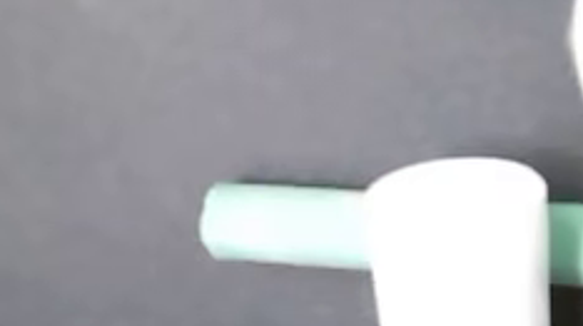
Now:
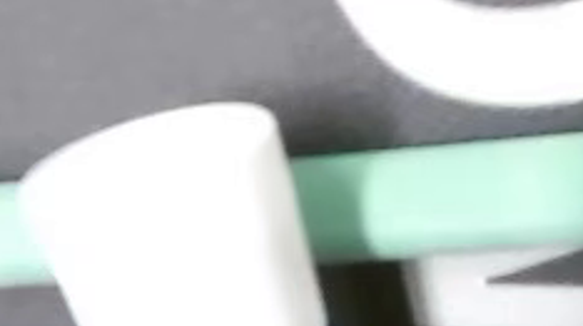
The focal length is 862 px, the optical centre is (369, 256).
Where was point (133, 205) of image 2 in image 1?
[449, 232]
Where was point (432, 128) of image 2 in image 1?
out of view
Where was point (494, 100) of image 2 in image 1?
out of view
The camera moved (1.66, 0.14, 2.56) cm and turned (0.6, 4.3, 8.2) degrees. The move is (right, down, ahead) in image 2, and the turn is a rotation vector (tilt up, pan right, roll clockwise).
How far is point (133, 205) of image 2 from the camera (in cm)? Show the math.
Match in image 1: (449, 232)
Lens distortion: small
Without the rotation = (449, 232) rotated by (-0.6, -4.3, -8.2) degrees = (381, 235)
Shift in x = 381 − 133 = 248 px
Pixels from centre = 381 − 369 = 12 px
Depth = (focal length × move right − pixels from centre × move ahead) / shift = (862 × 1.66 − 12 × 2.56) / 248 = (1430.92 − 30.72) / 248 = 1400.2 / 248 = 5.6 cm
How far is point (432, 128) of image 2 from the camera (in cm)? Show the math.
Match in image 1: out of view, so can't triangulate
Estimated depth ≈ 7.9 cm
